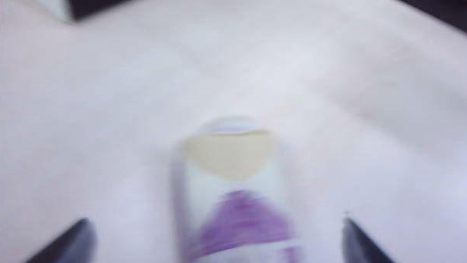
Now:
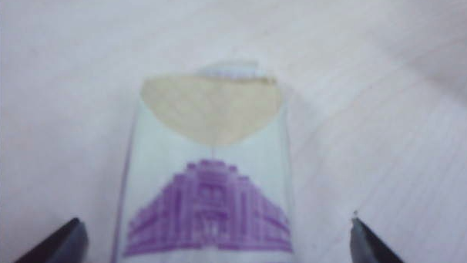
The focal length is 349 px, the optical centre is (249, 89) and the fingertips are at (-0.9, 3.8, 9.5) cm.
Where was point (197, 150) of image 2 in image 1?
[228, 183]
